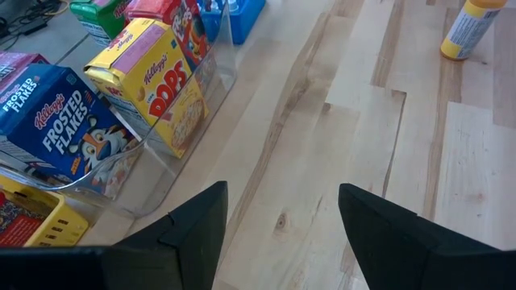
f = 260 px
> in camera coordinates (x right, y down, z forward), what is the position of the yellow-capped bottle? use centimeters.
(24.1, -12.0, 30.9)
